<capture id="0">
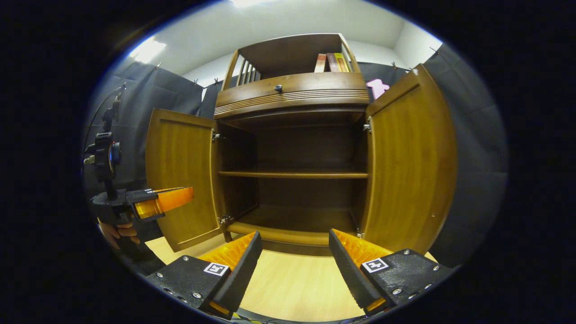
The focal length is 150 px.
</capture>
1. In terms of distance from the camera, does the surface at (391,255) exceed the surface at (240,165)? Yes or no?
no
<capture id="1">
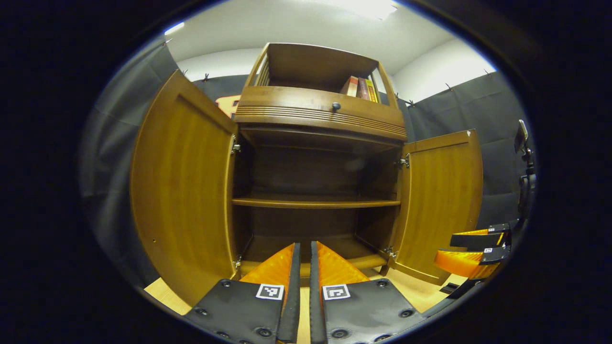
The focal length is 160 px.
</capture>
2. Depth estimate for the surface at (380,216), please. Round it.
It's about 58 cm away.
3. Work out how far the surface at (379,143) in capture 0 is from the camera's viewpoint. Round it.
Somewhere near 32 cm.
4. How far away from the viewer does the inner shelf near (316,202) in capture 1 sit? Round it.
It's about 43 cm away.
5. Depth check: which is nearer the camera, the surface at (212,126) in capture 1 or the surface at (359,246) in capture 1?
The surface at (212,126) in capture 1 is nearer the lens.
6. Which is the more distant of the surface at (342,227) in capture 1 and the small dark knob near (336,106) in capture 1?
The surface at (342,227) in capture 1 is farther.
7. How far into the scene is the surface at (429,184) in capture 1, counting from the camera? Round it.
The camera is 33 cm from the surface at (429,184) in capture 1.
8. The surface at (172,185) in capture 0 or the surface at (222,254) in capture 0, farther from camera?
Farther: the surface at (172,185) in capture 0
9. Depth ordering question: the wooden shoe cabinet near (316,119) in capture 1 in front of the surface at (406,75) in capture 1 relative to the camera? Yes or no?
yes
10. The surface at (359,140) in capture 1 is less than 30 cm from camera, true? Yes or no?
no
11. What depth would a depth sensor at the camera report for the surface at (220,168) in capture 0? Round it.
I'd estimate 58 cm.
